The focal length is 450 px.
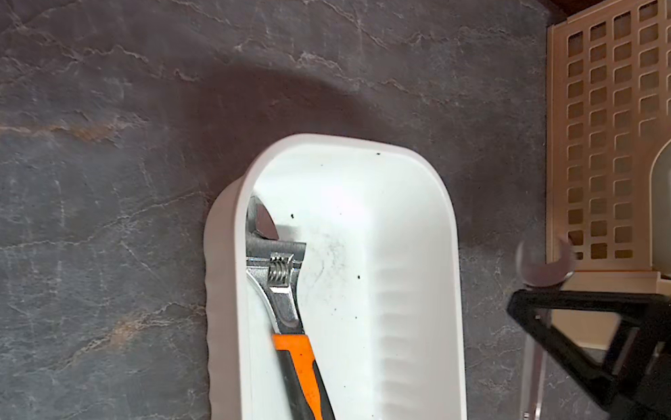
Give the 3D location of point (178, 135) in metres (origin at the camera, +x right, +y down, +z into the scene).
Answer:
(-0.093, -0.040, 0.261)

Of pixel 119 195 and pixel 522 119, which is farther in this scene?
pixel 522 119

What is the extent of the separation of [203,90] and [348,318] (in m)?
0.174

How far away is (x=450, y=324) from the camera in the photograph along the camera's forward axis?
31.1cm

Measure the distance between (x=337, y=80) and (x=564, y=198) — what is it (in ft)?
0.972

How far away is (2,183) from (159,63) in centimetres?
10.6

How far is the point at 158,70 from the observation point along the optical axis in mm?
258

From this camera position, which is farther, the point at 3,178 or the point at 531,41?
the point at 531,41

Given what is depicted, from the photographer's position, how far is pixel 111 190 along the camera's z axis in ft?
0.760

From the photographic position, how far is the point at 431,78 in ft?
1.380

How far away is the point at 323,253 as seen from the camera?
31.9 cm

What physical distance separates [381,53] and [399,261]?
6.12 inches

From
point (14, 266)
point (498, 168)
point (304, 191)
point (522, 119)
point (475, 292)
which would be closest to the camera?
point (14, 266)

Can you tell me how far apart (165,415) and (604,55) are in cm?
51.1

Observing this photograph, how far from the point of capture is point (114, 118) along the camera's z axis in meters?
0.238

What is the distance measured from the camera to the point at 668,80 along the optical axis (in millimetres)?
465

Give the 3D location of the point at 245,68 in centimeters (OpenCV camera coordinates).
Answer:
(-5.9, -8.3, 29.7)

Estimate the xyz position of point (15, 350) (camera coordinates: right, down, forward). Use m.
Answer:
(-0.153, 0.062, 0.192)

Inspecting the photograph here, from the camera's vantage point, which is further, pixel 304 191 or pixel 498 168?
pixel 498 168

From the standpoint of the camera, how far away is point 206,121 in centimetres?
27.4

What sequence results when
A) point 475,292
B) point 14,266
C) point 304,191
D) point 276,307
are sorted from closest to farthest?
1. point 14,266
2. point 276,307
3. point 304,191
4. point 475,292

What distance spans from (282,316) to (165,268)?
79 mm

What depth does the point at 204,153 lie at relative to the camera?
270mm
